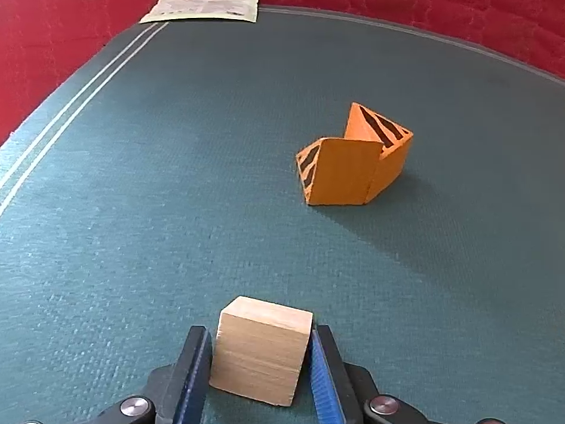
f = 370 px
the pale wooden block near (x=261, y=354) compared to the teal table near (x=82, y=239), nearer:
the pale wooden block
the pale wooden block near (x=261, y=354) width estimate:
30 mm
